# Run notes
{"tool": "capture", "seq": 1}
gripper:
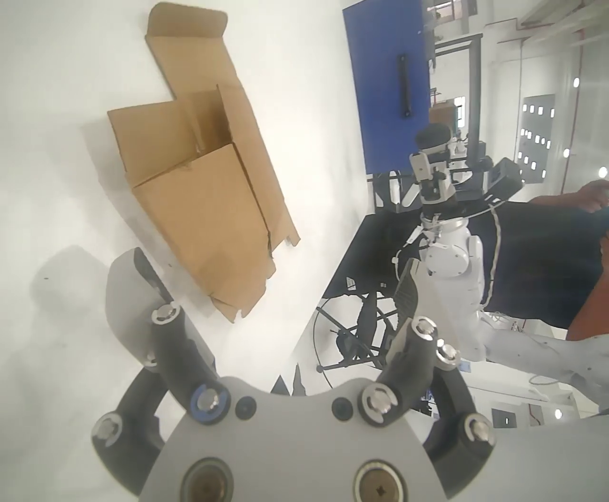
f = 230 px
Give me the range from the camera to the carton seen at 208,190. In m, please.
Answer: 0.15 m
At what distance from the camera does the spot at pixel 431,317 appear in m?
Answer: 0.09 m
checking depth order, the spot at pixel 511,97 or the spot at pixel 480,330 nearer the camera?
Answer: the spot at pixel 480,330
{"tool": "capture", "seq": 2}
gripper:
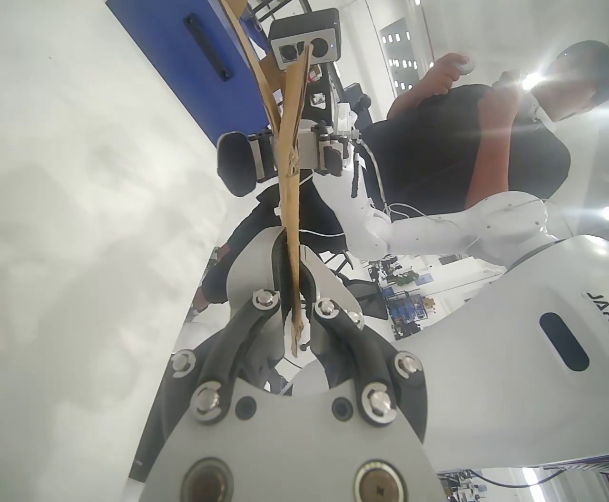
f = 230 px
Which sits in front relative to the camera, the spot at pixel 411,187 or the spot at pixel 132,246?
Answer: the spot at pixel 132,246
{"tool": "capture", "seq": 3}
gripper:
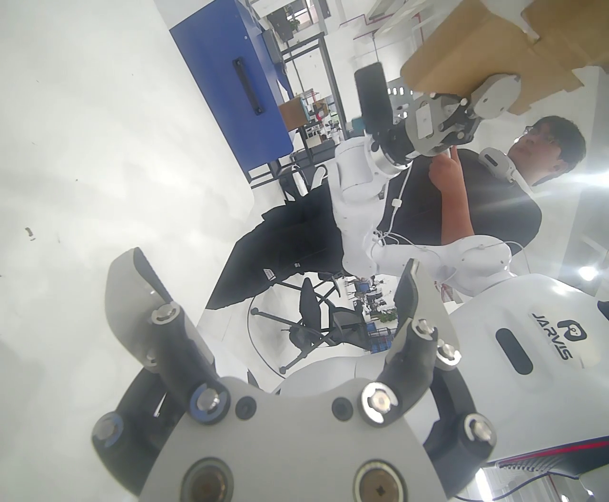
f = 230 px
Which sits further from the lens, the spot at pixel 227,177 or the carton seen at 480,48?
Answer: the spot at pixel 227,177
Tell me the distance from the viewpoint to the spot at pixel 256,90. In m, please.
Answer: 0.61 m
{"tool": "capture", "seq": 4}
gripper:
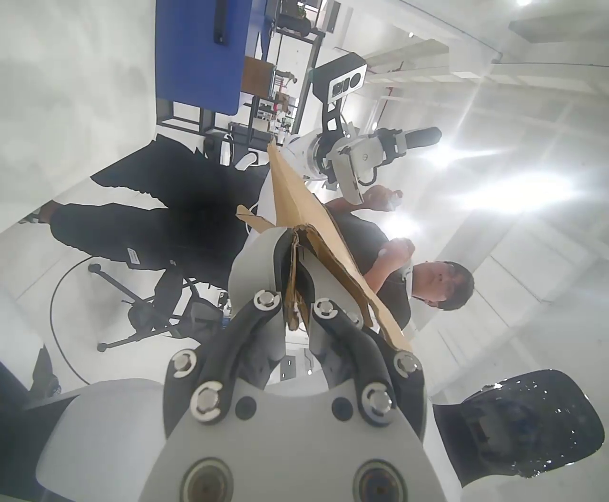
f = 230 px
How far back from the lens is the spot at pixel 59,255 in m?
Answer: 1.05 m
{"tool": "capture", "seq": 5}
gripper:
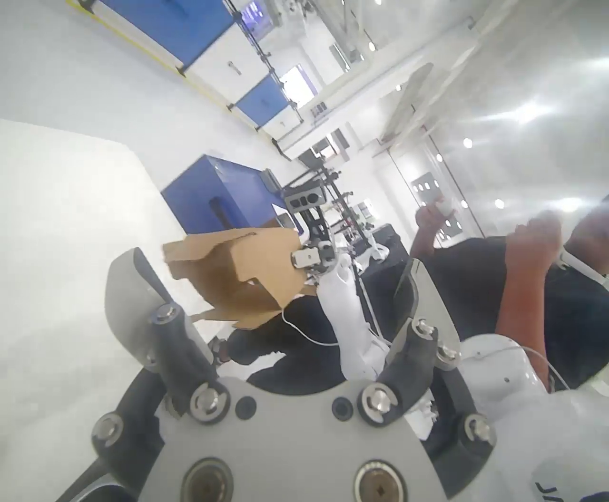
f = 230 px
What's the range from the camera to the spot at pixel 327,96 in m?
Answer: 5.51 m
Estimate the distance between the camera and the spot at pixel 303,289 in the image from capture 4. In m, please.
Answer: 0.11 m
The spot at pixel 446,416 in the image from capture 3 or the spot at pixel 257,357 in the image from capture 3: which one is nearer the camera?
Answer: the spot at pixel 446,416 in the image from capture 3
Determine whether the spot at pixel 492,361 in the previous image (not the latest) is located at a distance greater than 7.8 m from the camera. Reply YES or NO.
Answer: NO
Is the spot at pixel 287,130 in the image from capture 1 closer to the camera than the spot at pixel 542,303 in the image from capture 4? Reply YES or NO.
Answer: YES
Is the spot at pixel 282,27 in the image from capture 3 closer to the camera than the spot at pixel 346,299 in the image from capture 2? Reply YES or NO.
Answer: NO
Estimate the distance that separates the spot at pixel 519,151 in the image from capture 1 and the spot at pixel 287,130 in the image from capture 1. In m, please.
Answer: 7.08 m
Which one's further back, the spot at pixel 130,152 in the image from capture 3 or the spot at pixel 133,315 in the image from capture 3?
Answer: the spot at pixel 130,152 in the image from capture 3
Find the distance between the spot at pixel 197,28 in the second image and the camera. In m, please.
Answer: 0.45 m
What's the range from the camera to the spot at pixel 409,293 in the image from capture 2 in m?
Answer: 5.81 m
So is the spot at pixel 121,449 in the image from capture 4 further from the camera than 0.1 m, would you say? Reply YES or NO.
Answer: YES
